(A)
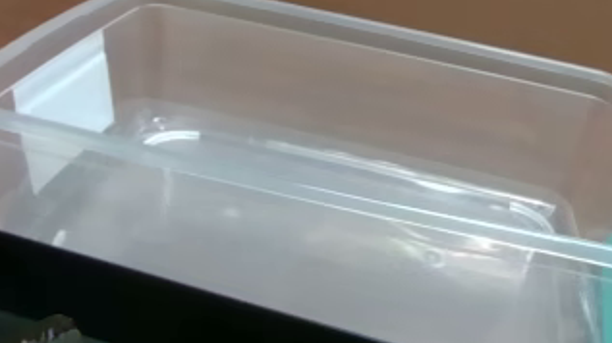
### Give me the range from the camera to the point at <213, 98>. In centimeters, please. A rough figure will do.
43

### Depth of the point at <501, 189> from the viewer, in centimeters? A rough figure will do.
42

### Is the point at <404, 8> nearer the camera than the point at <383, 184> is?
no

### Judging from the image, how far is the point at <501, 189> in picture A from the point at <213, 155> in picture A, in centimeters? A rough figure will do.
19

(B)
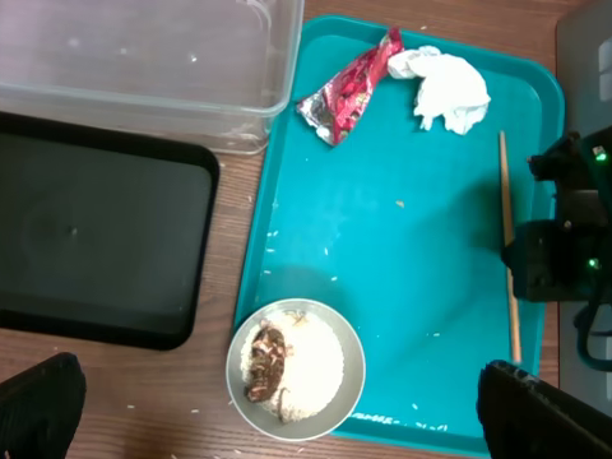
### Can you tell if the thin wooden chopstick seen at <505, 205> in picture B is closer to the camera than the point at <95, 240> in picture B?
no

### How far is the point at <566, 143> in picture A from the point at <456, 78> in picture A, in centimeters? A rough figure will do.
8

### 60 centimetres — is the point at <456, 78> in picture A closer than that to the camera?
yes

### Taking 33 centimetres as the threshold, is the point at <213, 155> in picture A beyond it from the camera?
yes

